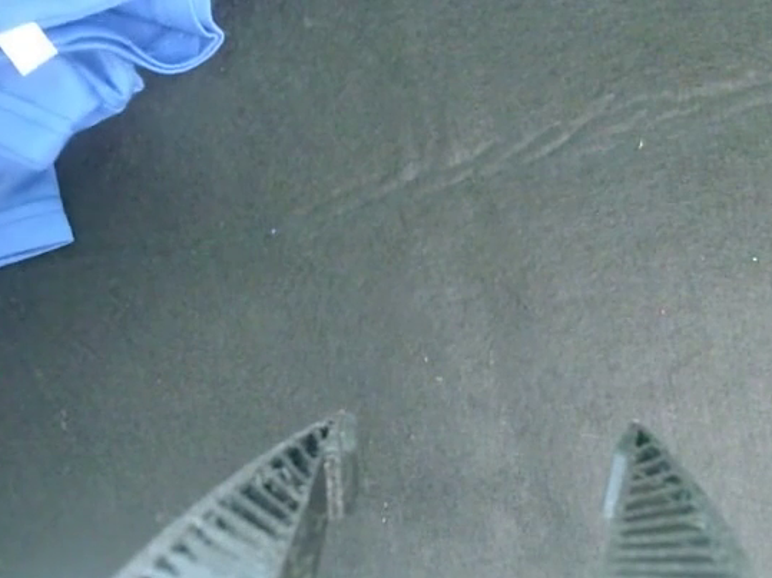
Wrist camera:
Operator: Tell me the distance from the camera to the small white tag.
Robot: 20.8 centimeters.
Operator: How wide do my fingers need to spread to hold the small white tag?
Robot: 1.4 centimeters.
